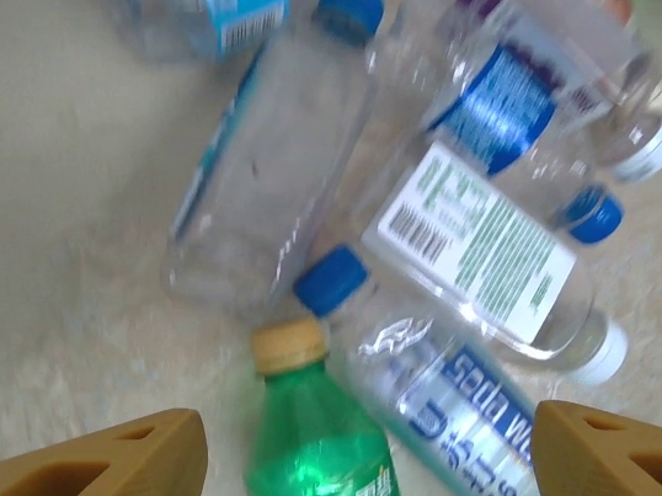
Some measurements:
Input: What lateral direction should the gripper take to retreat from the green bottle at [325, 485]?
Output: right
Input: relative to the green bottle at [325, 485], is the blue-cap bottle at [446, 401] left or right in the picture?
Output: right
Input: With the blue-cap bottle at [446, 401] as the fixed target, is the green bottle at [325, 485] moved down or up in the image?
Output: up
